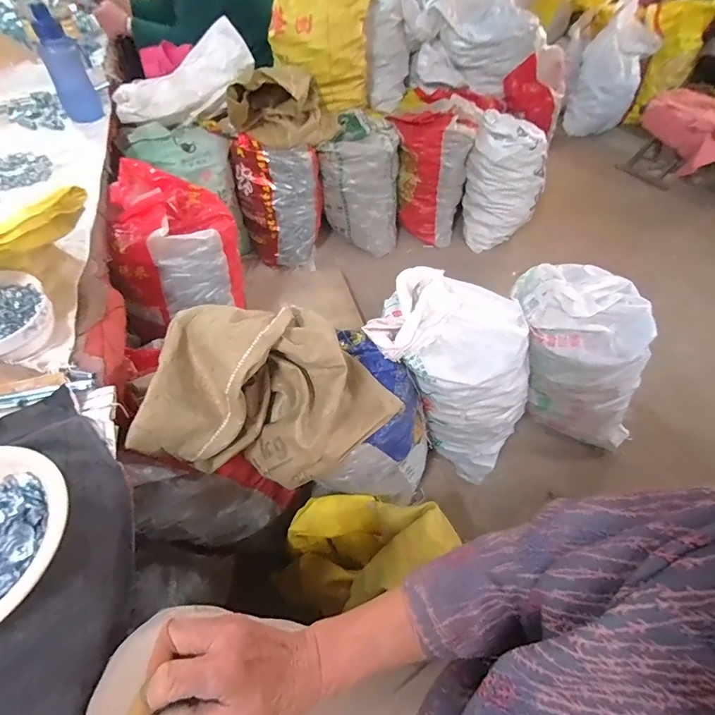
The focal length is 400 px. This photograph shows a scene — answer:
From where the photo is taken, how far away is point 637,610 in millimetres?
166

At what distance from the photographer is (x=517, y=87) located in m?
1.50

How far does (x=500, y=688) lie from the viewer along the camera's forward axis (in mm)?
240

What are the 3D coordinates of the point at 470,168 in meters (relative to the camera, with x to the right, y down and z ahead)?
(0.411, -0.688, 1.450)

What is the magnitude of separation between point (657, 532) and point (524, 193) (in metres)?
1.49

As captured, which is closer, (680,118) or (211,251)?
(211,251)

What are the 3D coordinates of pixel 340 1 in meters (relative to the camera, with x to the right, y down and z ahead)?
(-0.051, -1.099, 1.231)

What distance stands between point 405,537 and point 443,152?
1.23m

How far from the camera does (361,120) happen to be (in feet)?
4.28

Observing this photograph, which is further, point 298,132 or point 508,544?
point 298,132

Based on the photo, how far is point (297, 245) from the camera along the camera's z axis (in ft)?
4.60

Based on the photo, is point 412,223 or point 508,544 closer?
point 508,544

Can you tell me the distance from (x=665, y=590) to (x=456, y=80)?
5.726 feet

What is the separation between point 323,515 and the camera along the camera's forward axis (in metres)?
0.76

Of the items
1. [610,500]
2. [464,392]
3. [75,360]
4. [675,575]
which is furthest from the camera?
[464,392]

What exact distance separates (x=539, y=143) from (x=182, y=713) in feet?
5.44

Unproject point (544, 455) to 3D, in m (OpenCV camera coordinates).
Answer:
(0.515, 0.270, 1.103)

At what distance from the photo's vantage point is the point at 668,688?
6.45 inches

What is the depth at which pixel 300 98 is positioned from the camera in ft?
3.64

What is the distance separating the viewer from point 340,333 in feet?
2.46

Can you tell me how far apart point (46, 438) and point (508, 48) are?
178.5cm

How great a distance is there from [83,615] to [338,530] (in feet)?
1.50

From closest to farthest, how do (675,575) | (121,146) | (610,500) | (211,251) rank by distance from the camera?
(675,575)
(610,500)
(211,251)
(121,146)
